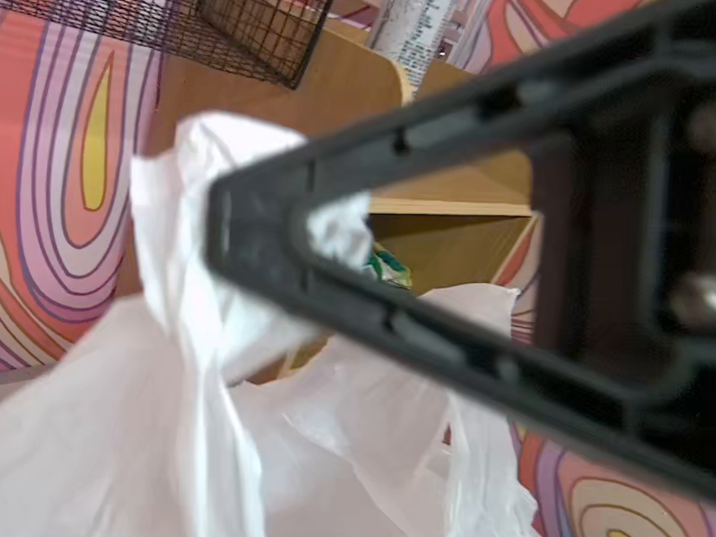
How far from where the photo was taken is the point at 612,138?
9.8cm

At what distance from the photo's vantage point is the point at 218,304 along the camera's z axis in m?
0.089

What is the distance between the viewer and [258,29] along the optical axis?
449 millimetres

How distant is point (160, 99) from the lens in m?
0.547

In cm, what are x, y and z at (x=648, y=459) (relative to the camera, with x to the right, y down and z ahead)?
(3.6, 2.4, 8.2)

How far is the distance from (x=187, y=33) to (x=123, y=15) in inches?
2.34

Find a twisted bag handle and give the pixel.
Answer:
(209, 403)

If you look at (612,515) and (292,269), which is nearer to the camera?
(292,269)

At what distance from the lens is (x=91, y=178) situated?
1.747 ft

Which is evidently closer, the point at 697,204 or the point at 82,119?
the point at 697,204

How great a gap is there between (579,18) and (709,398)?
744 mm

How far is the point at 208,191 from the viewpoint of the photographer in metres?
0.087

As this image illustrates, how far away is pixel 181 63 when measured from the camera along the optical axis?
1.705 feet

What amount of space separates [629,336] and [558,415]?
16mm

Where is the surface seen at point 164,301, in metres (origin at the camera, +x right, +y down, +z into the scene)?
(-0.032, 0.005, 0.087)

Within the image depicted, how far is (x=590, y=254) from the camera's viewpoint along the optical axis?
0.327 feet

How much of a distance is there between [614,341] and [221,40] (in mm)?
454

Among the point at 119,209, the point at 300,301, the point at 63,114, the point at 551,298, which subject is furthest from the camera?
the point at 119,209
